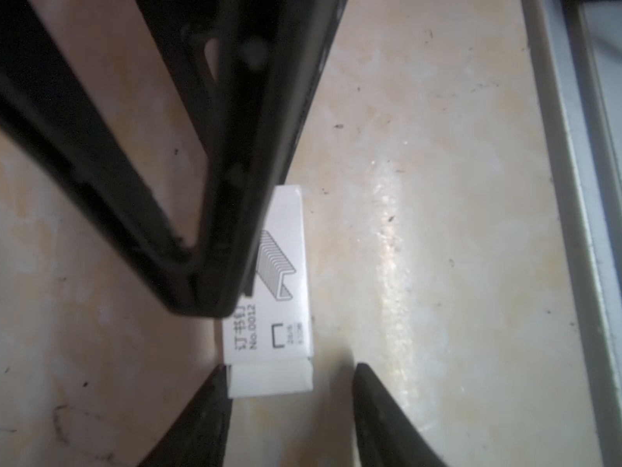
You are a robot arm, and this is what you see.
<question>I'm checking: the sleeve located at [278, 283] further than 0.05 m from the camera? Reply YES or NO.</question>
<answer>YES</answer>
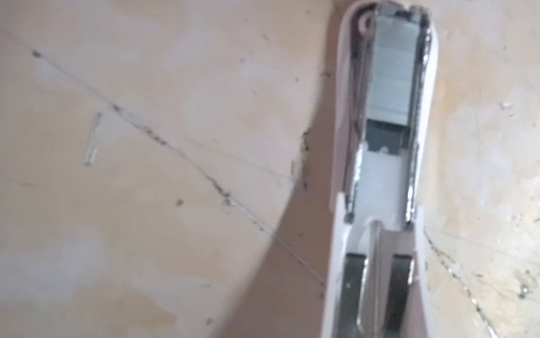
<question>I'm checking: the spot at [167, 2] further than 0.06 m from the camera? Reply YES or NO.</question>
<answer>YES</answer>
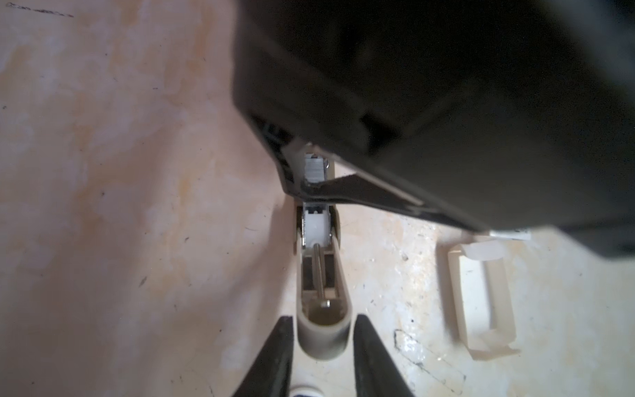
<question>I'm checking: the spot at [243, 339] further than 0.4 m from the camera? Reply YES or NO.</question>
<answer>NO</answer>
